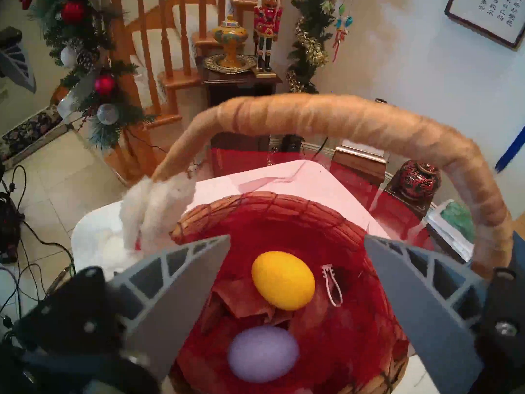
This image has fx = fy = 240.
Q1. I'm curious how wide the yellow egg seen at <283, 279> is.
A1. 54 mm.

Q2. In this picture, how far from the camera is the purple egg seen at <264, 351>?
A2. 150 mm.

